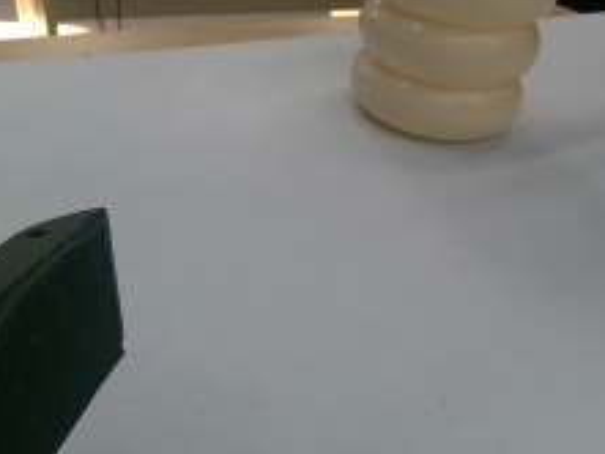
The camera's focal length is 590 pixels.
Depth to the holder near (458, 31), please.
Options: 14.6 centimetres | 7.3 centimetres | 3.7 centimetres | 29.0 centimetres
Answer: 29.0 centimetres
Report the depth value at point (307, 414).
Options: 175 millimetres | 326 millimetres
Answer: 175 millimetres
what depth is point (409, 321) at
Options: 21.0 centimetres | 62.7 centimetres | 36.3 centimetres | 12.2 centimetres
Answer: 21.0 centimetres
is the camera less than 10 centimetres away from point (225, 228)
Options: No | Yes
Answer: No
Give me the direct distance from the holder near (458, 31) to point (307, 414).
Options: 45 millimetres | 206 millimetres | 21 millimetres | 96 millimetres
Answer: 206 millimetres
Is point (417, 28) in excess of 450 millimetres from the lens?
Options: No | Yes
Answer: No
